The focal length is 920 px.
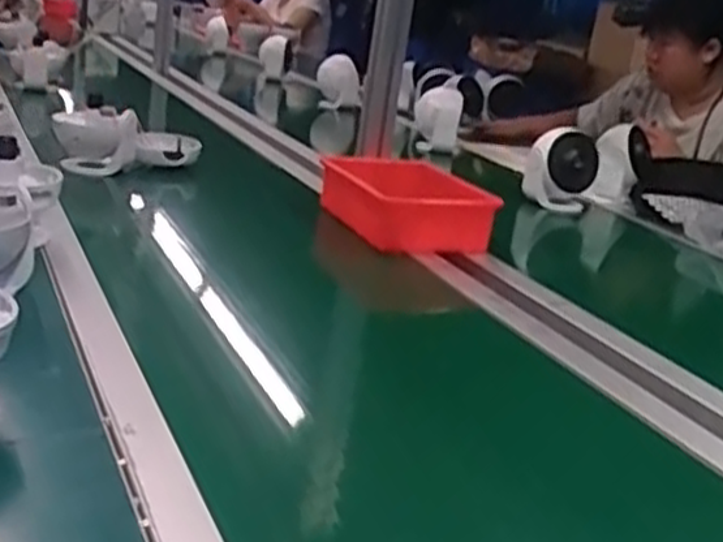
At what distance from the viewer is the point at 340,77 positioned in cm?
234.0

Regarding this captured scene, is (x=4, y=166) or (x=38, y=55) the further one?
(x=38, y=55)

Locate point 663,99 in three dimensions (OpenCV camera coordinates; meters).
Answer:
(0.664, -0.376, 2.031)

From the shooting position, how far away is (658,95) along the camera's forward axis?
202.4 centimetres

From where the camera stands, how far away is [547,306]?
1045mm

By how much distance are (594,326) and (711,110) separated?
113.4 cm

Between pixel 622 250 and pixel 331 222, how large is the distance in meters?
0.688

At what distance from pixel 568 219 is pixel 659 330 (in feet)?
2.487

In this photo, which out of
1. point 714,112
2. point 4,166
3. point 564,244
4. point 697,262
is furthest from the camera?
point 714,112

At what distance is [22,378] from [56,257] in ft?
1.045

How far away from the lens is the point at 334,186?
122.8 centimetres

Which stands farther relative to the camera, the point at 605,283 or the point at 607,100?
the point at 607,100

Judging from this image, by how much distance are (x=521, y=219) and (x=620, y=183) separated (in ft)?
0.649

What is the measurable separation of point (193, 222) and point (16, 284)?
0.619 metres

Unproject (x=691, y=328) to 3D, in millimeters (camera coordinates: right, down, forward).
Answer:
(771, 136, 2165)

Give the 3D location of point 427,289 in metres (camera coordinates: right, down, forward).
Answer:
(0.087, 0.025, 1.201)

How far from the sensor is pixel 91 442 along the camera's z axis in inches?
24.65

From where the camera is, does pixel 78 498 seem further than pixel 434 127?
No

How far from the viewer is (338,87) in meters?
2.336

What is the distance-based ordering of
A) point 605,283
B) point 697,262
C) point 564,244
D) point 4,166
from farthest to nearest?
point 605,283 → point 564,244 → point 697,262 → point 4,166

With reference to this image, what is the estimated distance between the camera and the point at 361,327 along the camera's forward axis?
1.464 metres

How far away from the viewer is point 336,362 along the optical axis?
1.576m

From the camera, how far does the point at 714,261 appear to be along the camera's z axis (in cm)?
138.1
